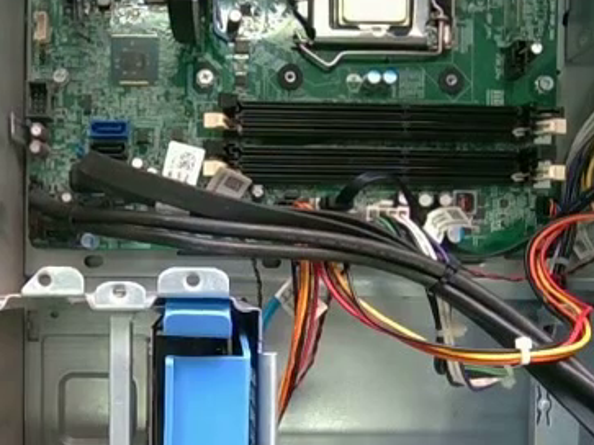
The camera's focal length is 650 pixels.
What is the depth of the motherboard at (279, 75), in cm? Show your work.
Actual size ~ 24.5 cm
Edge pixels: (28, 75), (557, 75)
Apparent size = 557 - 28 = 529 px
Depth = focal length * actual size / apparent size = 650 * 24.5 / 529 = 30.1 cm
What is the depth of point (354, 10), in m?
0.29
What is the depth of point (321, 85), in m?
0.30
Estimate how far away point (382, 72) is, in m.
0.30
